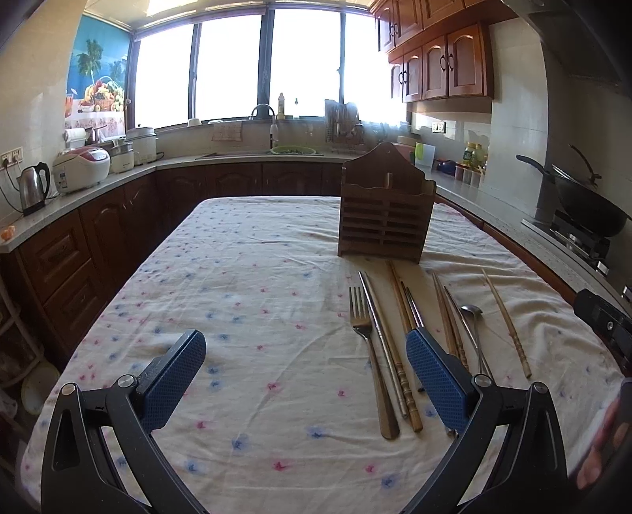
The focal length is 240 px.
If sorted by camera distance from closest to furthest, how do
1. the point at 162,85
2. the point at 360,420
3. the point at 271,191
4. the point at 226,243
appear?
the point at 360,420 → the point at 226,243 → the point at 271,191 → the point at 162,85

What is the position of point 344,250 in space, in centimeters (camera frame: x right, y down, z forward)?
(6.5, -1.5, 38.9)

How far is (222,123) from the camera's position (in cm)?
163.5

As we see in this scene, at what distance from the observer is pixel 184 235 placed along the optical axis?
17.21 inches

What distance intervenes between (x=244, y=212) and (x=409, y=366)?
493 millimetres

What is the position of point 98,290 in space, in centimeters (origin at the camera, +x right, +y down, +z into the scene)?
(-93.1, 14.1, 80.3)

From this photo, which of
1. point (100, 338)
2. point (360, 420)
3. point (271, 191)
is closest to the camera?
point (360, 420)

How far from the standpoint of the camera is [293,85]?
5.531 ft

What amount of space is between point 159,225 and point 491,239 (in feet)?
5.62

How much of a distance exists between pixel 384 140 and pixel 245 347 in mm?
1852

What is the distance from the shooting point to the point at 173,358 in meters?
0.08

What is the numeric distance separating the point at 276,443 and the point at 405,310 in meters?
0.21

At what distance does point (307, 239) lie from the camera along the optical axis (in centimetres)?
43.9

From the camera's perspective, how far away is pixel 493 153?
75.7 centimetres

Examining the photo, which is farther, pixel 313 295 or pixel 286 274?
pixel 286 274

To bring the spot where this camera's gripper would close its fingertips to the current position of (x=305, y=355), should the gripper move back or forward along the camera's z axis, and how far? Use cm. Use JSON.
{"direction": "forward", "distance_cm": 8.3}

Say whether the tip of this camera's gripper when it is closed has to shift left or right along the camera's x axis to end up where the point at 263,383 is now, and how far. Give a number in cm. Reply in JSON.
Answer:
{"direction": "left", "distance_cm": 3.4}

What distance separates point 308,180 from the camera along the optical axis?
1395 mm

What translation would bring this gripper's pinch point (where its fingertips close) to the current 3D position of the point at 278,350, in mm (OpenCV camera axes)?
(-24, 51, 86)

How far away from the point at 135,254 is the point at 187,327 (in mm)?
1231

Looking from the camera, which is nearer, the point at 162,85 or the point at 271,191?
the point at 271,191

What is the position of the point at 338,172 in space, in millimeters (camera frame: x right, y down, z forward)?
(205, -518, 1382)

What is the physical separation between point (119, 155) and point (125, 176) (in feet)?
0.98

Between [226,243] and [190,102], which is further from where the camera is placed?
[190,102]

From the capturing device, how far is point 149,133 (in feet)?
4.58

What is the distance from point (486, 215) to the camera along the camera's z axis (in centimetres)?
54.1

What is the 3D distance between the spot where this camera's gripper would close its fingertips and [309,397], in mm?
87
